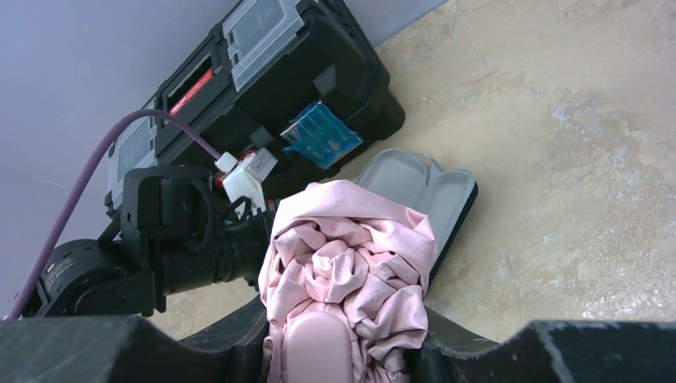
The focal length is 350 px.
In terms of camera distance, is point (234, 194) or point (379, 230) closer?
point (379, 230)

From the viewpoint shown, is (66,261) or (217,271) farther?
(217,271)

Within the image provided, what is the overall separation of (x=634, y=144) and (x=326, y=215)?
1.230 ft

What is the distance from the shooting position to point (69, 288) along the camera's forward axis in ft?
0.84

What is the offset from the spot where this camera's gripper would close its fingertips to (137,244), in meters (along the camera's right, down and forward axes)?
(-0.172, 0.005, 0.144)

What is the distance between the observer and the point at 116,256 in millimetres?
295

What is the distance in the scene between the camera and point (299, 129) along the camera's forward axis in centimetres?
39.8

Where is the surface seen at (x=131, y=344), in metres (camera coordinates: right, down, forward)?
(-0.023, 0.016, 0.037)

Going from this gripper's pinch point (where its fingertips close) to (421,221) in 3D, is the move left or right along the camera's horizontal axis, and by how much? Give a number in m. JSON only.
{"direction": "right", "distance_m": 0.025}

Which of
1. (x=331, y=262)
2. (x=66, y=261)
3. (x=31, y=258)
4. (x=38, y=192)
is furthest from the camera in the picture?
(x=38, y=192)

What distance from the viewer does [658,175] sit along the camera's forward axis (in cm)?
31.3

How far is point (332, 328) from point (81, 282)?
0.882ft

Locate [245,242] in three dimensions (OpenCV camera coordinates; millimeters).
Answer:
(-102, 48, 359)

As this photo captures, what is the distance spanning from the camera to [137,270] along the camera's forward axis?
29.3cm

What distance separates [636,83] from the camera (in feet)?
1.13

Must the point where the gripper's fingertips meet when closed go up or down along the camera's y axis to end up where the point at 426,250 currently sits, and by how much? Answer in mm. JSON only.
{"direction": "up", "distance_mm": 21}

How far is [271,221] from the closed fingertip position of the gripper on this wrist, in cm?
24.1

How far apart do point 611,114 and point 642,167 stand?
0.210ft

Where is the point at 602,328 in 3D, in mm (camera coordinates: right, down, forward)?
(25, 13, 33)

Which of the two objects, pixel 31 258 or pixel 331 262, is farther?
pixel 31 258

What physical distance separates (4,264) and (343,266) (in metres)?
0.91

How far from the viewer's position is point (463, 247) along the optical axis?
39.3 cm

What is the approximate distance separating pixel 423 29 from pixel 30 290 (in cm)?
55.5

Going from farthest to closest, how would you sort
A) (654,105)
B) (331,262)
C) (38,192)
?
1. (38,192)
2. (654,105)
3. (331,262)

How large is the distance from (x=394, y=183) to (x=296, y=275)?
37.4cm

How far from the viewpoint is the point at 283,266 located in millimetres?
97

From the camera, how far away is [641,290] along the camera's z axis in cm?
29.6
